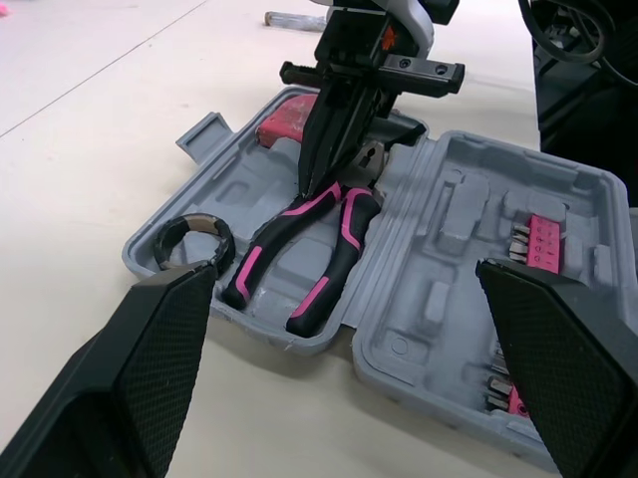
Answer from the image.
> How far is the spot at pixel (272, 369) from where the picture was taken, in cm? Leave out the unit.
17.8
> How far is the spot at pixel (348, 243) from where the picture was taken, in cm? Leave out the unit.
20.8
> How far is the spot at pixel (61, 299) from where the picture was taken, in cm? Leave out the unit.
19.8
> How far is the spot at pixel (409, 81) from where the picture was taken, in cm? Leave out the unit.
20.2
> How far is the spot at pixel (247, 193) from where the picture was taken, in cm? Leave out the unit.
24.0
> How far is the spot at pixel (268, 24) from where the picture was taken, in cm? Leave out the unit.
42.0
